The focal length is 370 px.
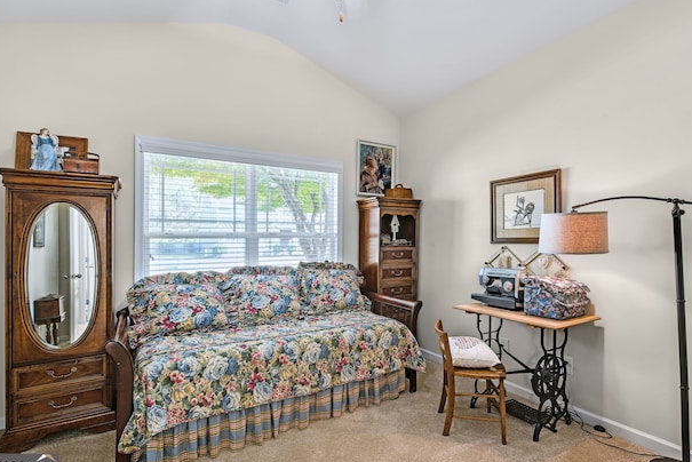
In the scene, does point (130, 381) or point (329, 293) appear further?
point (329, 293)

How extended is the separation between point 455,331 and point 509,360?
583 mm

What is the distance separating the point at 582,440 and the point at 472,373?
789mm

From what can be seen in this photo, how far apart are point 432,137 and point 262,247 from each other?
2075 mm

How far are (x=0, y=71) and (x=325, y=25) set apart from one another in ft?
7.60

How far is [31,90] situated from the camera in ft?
8.59

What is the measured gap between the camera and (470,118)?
3.45 m

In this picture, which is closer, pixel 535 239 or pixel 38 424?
pixel 38 424

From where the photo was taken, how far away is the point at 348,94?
13.0 ft

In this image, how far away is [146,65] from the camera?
2996mm

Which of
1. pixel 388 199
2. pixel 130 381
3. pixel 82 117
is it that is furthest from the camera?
pixel 388 199

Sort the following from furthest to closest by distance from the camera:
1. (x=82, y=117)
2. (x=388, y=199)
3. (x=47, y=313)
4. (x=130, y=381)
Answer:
(x=388, y=199) > (x=82, y=117) > (x=47, y=313) > (x=130, y=381)

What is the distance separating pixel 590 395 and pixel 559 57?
2425 millimetres

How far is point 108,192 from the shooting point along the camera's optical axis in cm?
249

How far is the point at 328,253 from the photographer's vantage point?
3907 mm

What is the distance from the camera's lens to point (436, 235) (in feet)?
12.5

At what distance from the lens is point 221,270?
11.0ft

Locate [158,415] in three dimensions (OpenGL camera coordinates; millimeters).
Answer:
(-999, -986, -1986)

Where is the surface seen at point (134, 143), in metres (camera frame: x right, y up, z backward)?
(-1.67, 0.69, -2.95)

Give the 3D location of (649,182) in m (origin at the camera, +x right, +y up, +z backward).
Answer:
(1.85, 0.30, -2.23)

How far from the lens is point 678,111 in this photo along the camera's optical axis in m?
2.11

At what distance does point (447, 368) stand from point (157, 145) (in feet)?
9.09

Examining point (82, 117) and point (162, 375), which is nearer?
point (162, 375)
